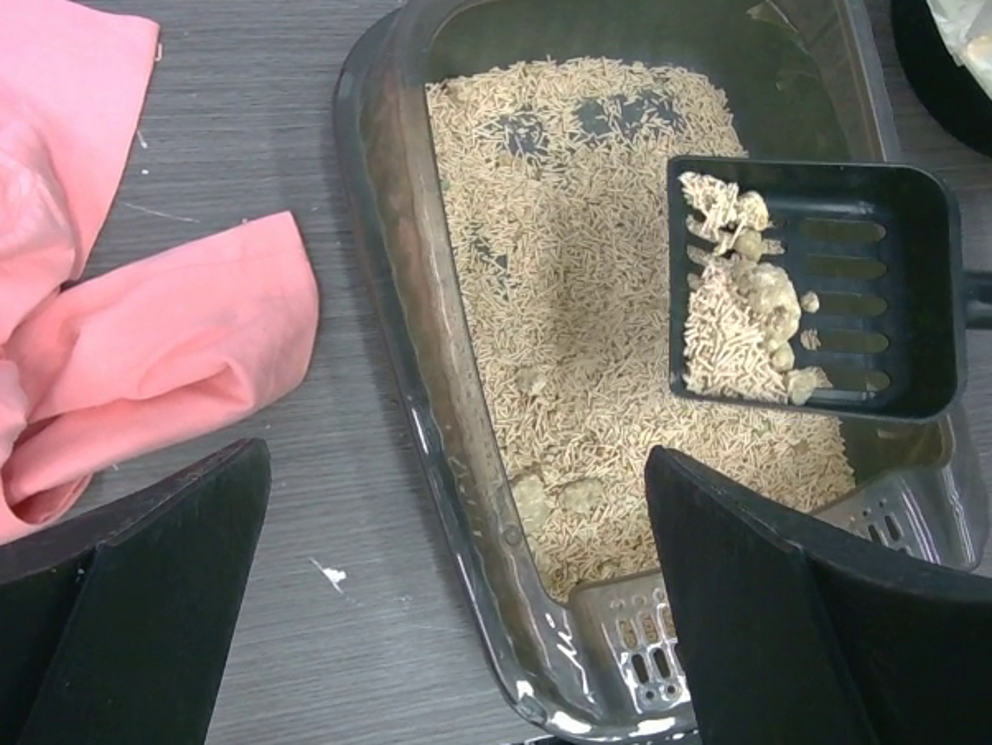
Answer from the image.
Quick sanity check: is the pink cloth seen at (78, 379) closer than 28 cm to the end effector tips?
Yep.
Compute the lateral displacement of the black slotted scoop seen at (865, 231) from the center of the fingertips.
16.0 cm to the right.
How far is the black slotted scoop from me, looking through this camera?
Roughly 25.3 cm.
